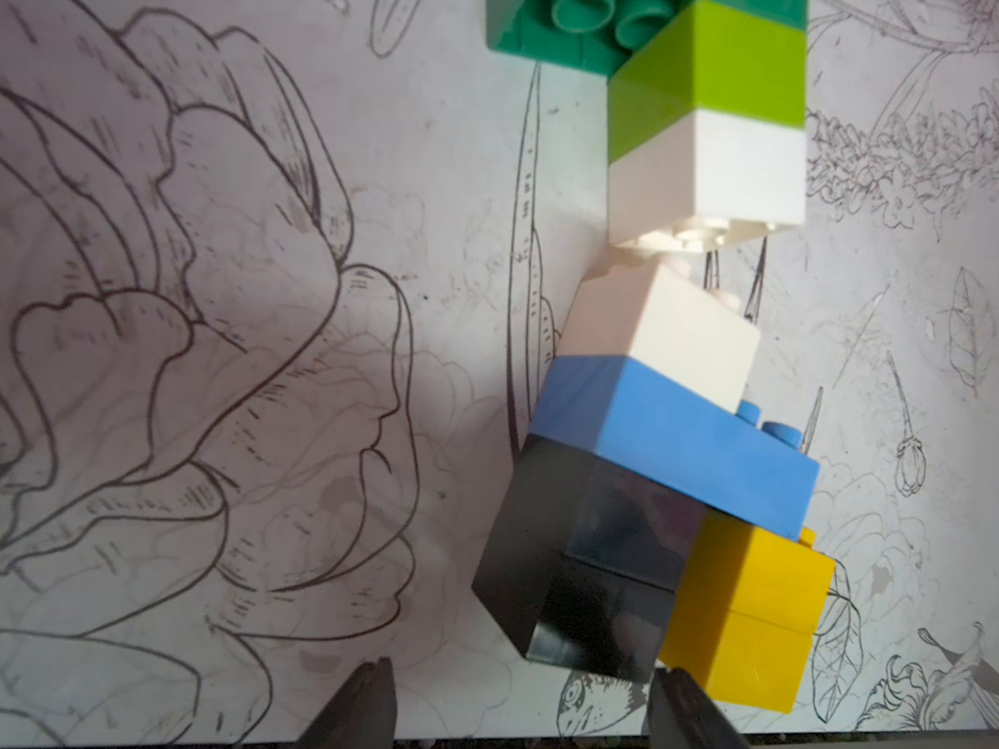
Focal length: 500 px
### distance camera the lime brick at (724, 62)
3.9 inches

### How far apart sideways are the gripper tips and the lime brick at (724, 62), and in what direction?
1.6 inches right

